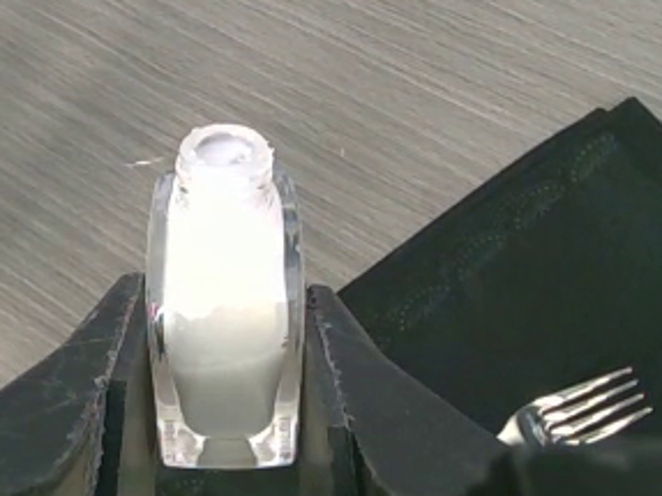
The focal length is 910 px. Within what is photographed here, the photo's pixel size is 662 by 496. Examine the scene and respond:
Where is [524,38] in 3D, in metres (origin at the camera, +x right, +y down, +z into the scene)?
(0.104, -0.113, 0.491)

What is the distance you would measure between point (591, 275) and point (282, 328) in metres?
0.345

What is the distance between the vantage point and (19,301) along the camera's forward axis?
48.4 centimetres

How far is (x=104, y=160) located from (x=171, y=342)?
406 millimetres

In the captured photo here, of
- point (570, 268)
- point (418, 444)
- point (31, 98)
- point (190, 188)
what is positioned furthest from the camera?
point (31, 98)

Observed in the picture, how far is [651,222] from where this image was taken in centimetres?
44.4

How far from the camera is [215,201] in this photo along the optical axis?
0.383ft

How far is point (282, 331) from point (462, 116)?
0.379m

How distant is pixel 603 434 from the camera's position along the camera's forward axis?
41.4 cm

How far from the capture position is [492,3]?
1.641 ft

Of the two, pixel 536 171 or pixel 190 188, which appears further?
pixel 536 171

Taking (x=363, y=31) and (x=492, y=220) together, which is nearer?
(x=492, y=220)

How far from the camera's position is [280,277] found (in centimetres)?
11.9

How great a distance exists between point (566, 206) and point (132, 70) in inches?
10.01

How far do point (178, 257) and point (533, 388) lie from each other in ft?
1.102

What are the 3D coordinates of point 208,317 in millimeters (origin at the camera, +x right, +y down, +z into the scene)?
(-16, 9, 115)

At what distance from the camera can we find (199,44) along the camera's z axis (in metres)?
0.518

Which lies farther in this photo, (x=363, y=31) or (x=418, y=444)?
(x=363, y=31)

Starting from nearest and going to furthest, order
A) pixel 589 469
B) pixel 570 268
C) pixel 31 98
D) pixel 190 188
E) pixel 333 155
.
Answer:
pixel 589 469 < pixel 190 188 < pixel 570 268 < pixel 333 155 < pixel 31 98

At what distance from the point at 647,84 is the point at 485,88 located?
81mm

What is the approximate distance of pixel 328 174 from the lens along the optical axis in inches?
18.98

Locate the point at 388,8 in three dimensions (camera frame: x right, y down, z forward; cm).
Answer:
(3.2, -13.6, 50.8)

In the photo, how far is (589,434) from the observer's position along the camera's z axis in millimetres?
414
